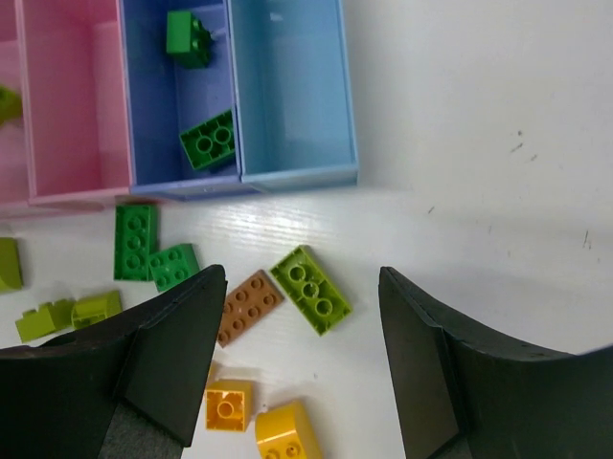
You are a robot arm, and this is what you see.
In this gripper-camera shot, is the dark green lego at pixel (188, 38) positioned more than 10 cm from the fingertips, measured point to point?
Yes.
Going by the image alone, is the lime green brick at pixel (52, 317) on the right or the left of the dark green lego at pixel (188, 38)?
Left.
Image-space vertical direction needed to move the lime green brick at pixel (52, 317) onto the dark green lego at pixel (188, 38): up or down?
Up.
